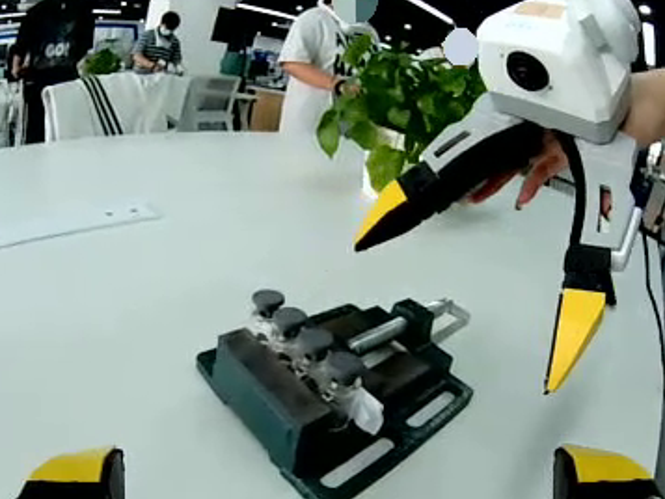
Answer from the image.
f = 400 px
### How far into the scene is point (384, 144), counting from the camera? Use a full sentence.
Looking through the camera, point (384, 144) is about 24.9 inches away.

### Work out which of point (235, 120) and point (192, 17) is closer to the camera. Use a full sentence.
Between point (235, 120) and point (192, 17), the one that comes first in depth is point (235, 120).

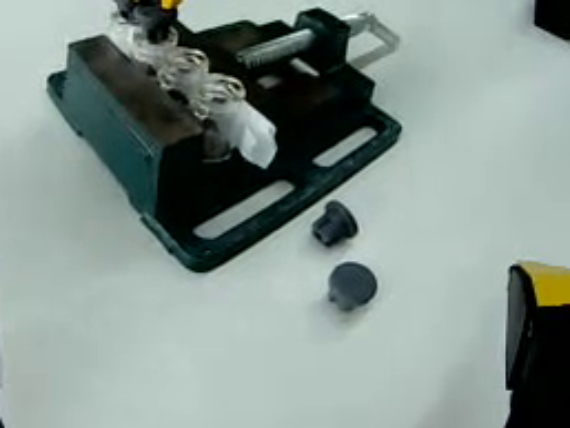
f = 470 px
### How far into the scene is point (477, 395), counting from the camera? Use a full sentence.
Looking through the camera, point (477, 395) is about 6.8 inches away.

### Work out which of point (344, 34) and point (123, 218) is closer to the camera. Use a full sentence.
Between point (344, 34) and point (123, 218), the one that comes first in depth is point (123, 218).

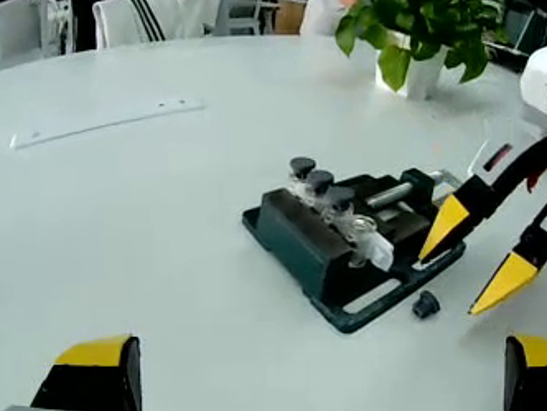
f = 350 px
### How far into the scene is point (119, 274), counting from the camera? Use a full sentence.
Looking through the camera, point (119, 274) is about 9.4 inches away.

### Work out which of point (96, 159) and point (73, 86) is closer to the camera. Use a full sentence.
Between point (96, 159) and point (73, 86), the one that comes first in depth is point (96, 159).

